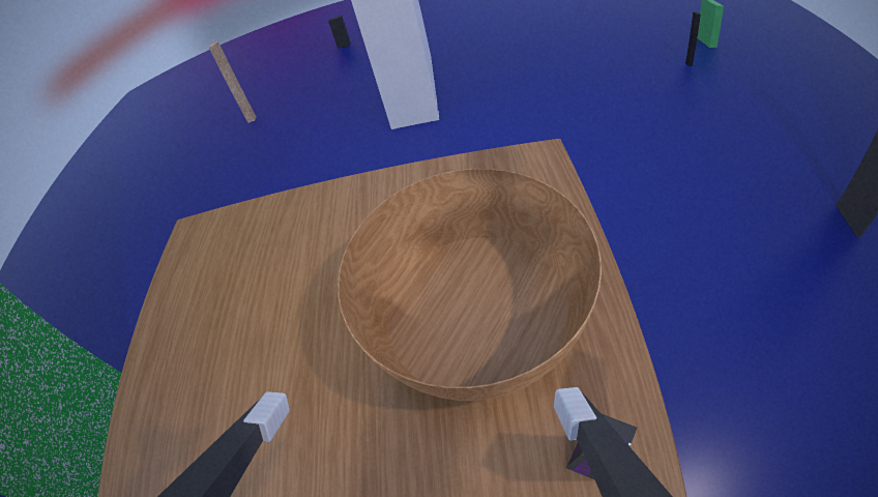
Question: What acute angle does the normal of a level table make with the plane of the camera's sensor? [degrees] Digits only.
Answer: 50

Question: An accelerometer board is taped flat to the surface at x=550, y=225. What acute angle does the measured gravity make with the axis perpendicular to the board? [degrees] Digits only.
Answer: 77

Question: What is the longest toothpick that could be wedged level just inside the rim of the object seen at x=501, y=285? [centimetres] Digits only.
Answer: 24

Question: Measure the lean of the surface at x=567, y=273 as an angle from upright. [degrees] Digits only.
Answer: 21

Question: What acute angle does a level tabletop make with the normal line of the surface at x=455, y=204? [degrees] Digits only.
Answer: 12

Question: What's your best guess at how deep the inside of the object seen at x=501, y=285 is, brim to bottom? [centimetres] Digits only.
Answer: 9

